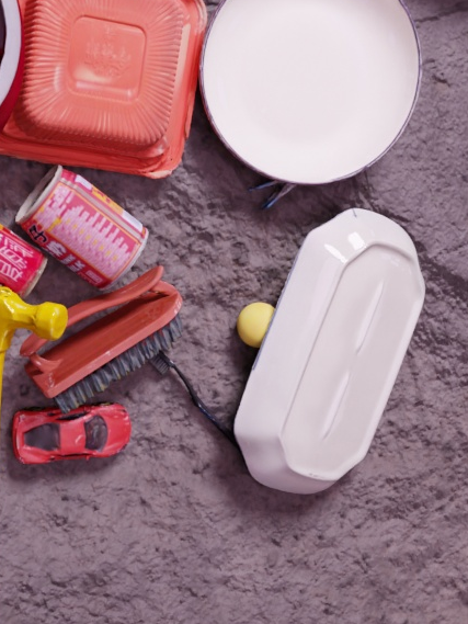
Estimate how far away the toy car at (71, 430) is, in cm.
87.2
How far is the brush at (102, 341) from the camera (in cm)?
84.9
